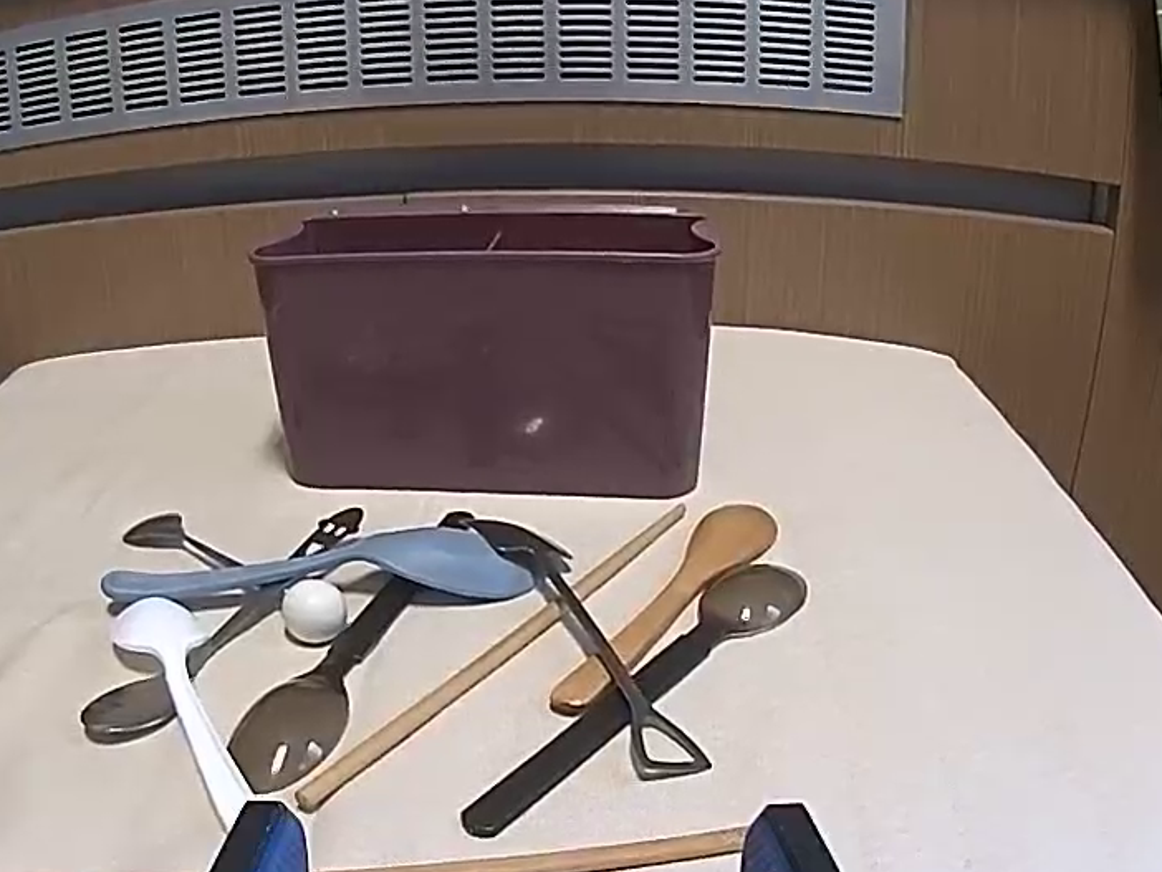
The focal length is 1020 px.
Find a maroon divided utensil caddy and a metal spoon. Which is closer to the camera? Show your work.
Maroon divided utensil caddy: at (437, 346), depth ≈ 40.0 cm
Metal spoon: at (750, 599), depth ≈ 35.3 cm
Depths: 35.3 < 40.0
Answer: metal spoon
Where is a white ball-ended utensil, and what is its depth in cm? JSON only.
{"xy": [153, 629], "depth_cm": 33.2}
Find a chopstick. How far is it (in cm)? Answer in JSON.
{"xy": [712, 839], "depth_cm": 25.4}
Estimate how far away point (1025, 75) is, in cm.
50.2
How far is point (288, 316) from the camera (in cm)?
40.2
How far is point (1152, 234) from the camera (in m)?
0.537
